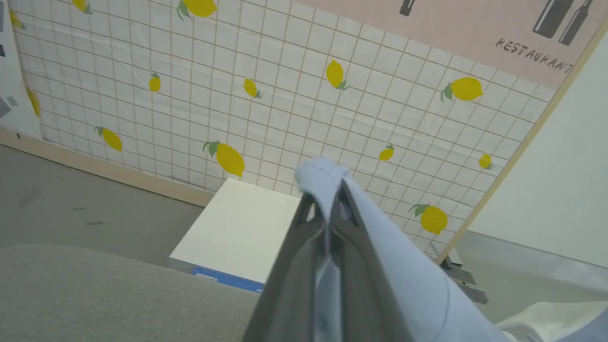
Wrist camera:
Depth check: which is nearer the camera, the spot at pixel 306,96 or the spot at pixel 522,243?

I'd say the spot at pixel 306,96.

Say the depth of the lemon-patterned tile panel at 294,105.

0.63 m or so.

Give an estimate of the distance between the spot at pixel 522,243 and the lemon-patterned tile panel at 294,105.

Close to 0.98 m.

